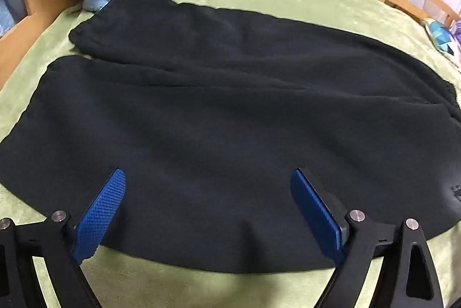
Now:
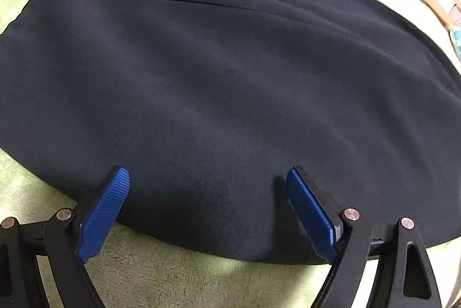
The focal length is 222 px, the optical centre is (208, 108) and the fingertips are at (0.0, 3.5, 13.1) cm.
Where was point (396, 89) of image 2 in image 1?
[346, 121]
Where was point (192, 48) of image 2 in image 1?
[164, 123]
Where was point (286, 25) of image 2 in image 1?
[232, 93]
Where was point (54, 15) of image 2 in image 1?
[57, 105]
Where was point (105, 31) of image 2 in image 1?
[98, 117]
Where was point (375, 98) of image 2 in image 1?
[325, 135]
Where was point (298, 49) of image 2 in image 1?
[246, 110]
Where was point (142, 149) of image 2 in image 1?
[137, 201]
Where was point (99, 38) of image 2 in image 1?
[95, 123]
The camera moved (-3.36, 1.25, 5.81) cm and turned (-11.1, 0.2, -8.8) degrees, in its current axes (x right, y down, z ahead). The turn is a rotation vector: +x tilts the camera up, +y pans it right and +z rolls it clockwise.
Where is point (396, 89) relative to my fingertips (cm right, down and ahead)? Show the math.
In image 1: (346, 121)
Lens distortion: too large to triangulate
Depth: about 16.5 cm
Right of the camera: about 19.2 cm
Down from the camera: about -1.9 cm
Offset = (right, down, depth) - fingertips = (19.2, -1.9, 16.5) - (0.0, 3.5, 13.1) = (19.2, -5.4, 3.4) cm
Between the fingers? no
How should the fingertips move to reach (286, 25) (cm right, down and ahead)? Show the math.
In image 1: (232, 93)
Lens distortion: too large to triangulate
Depth: about 17.8 cm
Right of the camera: about 6.9 cm
Down from the camera: about -7.3 cm
Offset = (right, down, depth) - fingertips = (6.9, -7.3, 17.8) - (0.0, 3.5, 13.1) = (6.9, -10.8, 4.7) cm
Between the fingers? no
